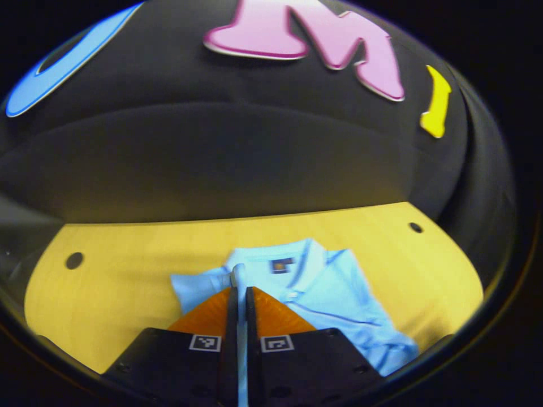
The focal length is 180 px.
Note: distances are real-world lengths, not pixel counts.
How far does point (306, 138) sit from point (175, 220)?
282 millimetres

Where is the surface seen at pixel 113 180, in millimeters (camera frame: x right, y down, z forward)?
(-227, -42, 191)

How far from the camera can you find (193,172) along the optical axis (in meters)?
0.23

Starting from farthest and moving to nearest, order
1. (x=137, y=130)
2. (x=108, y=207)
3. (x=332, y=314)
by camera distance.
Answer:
(x=108, y=207) → (x=332, y=314) → (x=137, y=130)

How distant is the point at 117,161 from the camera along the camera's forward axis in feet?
0.57

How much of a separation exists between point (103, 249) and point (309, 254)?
1.218 feet

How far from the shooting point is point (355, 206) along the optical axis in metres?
0.41

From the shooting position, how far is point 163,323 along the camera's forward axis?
14.5 cm

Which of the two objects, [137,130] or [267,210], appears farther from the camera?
[267,210]

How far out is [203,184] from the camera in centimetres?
25.3

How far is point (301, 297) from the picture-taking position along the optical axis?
0.22 m

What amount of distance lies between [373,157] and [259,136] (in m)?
0.23

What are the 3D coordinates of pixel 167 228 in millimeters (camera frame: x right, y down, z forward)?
(-190, 53, 297)

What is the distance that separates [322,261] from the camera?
27.9 cm

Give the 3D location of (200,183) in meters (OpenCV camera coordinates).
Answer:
(-0.102, -0.033, 0.251)

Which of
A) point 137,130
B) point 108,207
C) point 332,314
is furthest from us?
point 108,207

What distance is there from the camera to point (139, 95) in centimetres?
12.5

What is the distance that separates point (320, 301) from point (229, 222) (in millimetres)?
226

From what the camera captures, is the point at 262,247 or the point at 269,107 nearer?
the point at 269,107

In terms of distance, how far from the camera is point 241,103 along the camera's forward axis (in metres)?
0.18

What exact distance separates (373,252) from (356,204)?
144mm

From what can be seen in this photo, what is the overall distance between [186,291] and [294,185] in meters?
0.24

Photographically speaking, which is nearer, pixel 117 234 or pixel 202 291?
pixel 202 291
